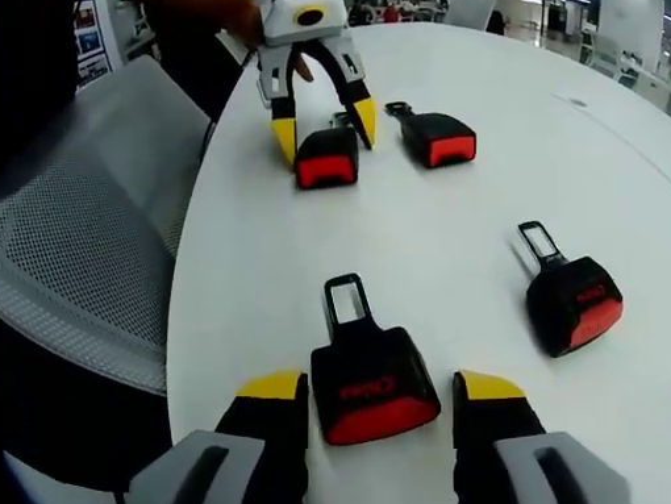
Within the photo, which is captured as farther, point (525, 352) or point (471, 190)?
point (471, 190)

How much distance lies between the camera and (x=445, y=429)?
0.11 metres

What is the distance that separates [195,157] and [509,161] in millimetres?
423

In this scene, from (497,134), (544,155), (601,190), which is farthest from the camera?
(497,134)

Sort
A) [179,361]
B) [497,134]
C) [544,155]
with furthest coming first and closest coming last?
[497,134]
[544,155]
[179,361]

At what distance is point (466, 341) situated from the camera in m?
0.13

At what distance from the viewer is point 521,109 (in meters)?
0.31

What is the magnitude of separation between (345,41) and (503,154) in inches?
7.81

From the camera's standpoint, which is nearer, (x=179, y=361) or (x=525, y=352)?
(x=525, y=352)

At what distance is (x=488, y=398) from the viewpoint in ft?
0.25

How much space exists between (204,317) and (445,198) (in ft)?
0.67

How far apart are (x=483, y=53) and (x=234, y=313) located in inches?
34.57

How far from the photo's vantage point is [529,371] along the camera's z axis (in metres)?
0.11

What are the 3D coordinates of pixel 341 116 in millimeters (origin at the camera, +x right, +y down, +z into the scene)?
(4, -170, 322)

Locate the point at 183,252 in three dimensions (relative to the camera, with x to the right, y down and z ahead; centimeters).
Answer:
(-14.0, 0.0, 22.9)

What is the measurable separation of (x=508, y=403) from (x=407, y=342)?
53 millimetres

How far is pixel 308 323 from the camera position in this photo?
0.16m

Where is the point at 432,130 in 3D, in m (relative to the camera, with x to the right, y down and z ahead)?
(0.085, -0.110, 0.223)

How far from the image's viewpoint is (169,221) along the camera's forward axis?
0.28m

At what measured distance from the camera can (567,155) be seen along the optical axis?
0.23 metres

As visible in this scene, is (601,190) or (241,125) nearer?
(601,190)

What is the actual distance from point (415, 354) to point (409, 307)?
4.8 centimetres

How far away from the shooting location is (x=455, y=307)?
0.488ft
